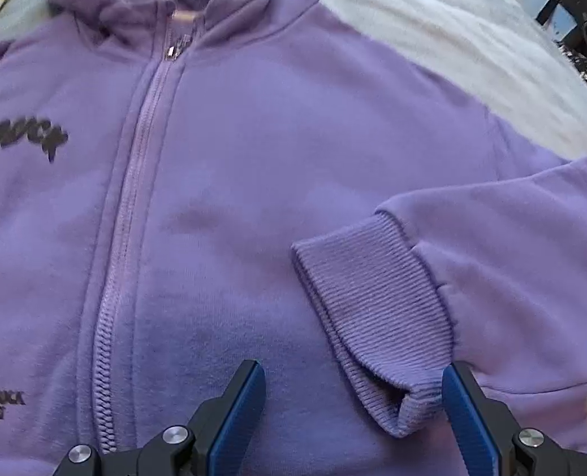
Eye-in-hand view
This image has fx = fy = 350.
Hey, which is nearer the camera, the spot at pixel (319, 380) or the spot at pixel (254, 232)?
The spot at pixel (319, 380), by the look of it.
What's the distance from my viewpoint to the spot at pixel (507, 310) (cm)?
Somewhere near 14.3 centimeters.
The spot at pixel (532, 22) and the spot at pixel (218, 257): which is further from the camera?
Farther: the spot at pixel (532, 22)
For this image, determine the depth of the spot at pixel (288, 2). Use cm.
The depth is 21.9 centimeters.
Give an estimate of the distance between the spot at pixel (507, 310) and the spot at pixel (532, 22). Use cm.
69.3 centimeters
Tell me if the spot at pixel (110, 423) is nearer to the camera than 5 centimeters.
nope
